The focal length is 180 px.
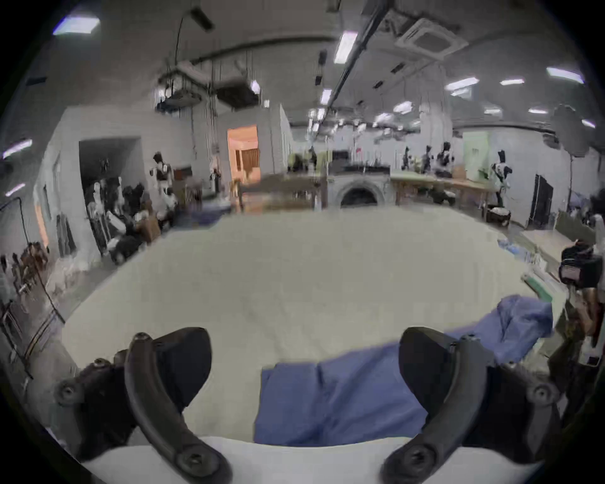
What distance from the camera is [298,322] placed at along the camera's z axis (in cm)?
36.2

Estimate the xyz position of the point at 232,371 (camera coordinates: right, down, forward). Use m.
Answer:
(-0.121, 0.223, 0.241)

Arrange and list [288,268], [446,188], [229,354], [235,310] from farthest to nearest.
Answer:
1. [446,188]
2. [288,268]
3. [235,310]
4. [229,354]

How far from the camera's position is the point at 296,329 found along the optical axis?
345mm

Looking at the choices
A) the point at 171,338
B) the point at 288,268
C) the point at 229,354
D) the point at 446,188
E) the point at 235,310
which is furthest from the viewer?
the point at 446,188

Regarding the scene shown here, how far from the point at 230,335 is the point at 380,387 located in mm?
293

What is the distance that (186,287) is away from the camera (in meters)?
0.463

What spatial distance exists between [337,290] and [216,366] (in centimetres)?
33.8

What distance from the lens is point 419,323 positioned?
319 mm

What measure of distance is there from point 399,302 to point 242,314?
1.251 feet

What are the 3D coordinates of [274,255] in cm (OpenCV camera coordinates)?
(-10.1, 4.4, 64.0)

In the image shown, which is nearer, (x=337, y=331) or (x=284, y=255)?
(x=337, y=331)

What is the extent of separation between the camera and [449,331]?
0.273m

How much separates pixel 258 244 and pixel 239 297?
32.8cm

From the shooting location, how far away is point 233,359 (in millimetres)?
265

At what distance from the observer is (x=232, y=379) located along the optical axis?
0.745 feet

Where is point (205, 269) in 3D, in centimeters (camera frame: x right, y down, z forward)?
(-33.6, 9.3, 56.0)

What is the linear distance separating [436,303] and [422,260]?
0.225 m

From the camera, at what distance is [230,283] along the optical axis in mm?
490

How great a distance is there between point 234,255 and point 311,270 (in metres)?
0.303

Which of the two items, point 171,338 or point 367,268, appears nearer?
point 171,338

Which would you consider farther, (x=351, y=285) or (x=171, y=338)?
(x=351, y=285)

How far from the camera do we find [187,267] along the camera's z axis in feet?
1.854
